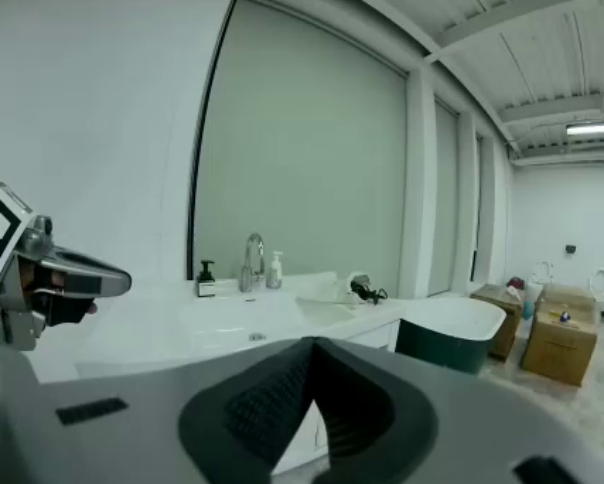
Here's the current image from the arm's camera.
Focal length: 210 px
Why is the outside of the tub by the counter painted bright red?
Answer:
It isn't red; it's dark green.
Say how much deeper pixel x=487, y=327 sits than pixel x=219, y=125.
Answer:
About 0.398 m.
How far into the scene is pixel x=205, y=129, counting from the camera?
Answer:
About 0.961 m.
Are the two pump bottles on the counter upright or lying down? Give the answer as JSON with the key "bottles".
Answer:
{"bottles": "upright"}
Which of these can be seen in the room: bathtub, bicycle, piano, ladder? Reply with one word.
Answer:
Bathtub
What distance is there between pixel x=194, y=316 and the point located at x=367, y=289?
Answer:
About 0.723 m.
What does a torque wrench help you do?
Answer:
It helps you tighten a bolt or nut to a specific torque.
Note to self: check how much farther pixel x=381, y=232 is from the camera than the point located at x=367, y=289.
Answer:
About 0.657 m.
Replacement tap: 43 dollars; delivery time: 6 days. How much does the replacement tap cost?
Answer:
43 dollars
